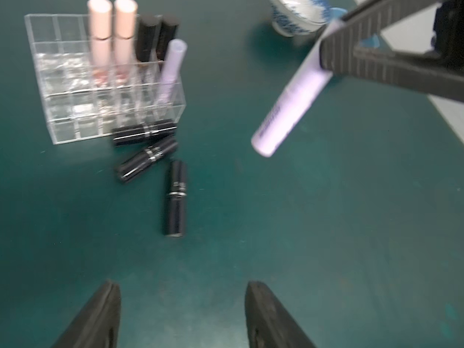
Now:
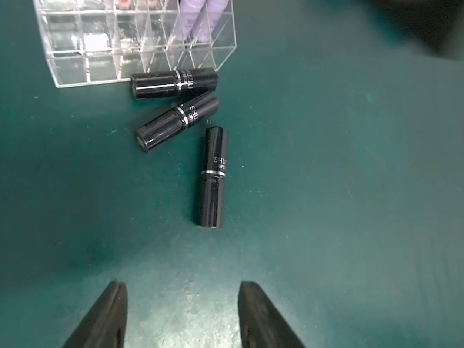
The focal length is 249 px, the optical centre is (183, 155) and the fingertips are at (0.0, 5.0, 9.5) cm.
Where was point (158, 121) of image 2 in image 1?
[132, 160]
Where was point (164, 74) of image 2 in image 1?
[135, 127]
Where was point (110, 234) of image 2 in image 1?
[98, 248]
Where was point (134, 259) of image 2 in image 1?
[118, 266]
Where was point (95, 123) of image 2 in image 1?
[85, 166]
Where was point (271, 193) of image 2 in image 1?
[226, 208]
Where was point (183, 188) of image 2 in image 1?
[154, 209]
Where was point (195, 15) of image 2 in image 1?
[154, 87]
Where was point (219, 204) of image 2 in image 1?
[182, 217]
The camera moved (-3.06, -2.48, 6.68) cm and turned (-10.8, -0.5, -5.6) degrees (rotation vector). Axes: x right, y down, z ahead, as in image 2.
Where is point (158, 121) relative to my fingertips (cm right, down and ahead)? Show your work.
Same point in image 1: (132, 160)
Lens distortion: small
Without the rotation = (132, 160) rotated by (10.8, 0.5, 5.6) degrees = (136, 108)
Disparity in x = 136 - 158 = -22 px
Pixels from centre = 136 - 183 = -47 px
Depth = (focal length × move right - pixels from centre × move ahead) / disparity = (249 × (-3.06) - (-47) × 6.68) / (-22) = (-761.94 - (-313.96)) / (-22) = -447.98 / (-22) = 20.4 cm
Right of the camera ≈ -2.0 cm
Down from the camera ≈ -2.6 cm
Offset = (right, down, depth) - fingertips = (-2.0, -2.6, 20.4) - (0.0, 5.0, 9.5) = (-2.0, -7.6, 10.9) cm
Between the fingers? no
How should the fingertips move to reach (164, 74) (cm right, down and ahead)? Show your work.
Same point in image 1: (135, 127)
Lens distortion: small
Without the rotation = (135, 127) rotated by (10.8, 0.5, 5.6) degrees = (141, 73)
Disparity in x = 141 - 164 = -23 px
Pixels from centre = 141 - 183 = -42 px
Depth = (focal length × move right - pixels from centre × move ahead) / disparity = (249 × (-3.06) - (-42) × 6.68) / (-23) = (-761.94 - (-280.56)) / (-23) = -481.38 / (-23) = 20.9 cm
Right of the camera ≈ -1.6 cm
Down from the camera ≈ -6.4 cm
Offset = (right, down, depth) - fingertips = (-1.6, -6.4, 20.9) - (0.0, 5.0, 9.5) = (-1.6, -11.4, 11.4) cm
Between the fingers? no
